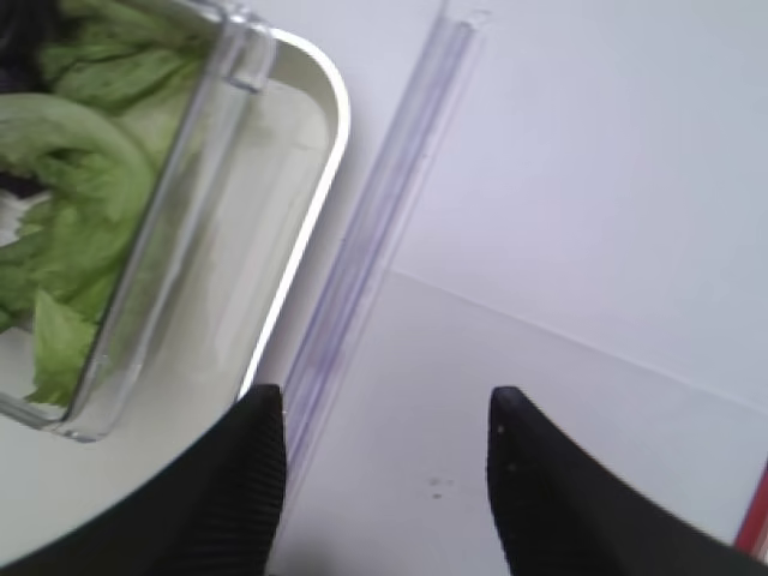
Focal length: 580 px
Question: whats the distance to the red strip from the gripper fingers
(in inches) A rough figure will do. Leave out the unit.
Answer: 7

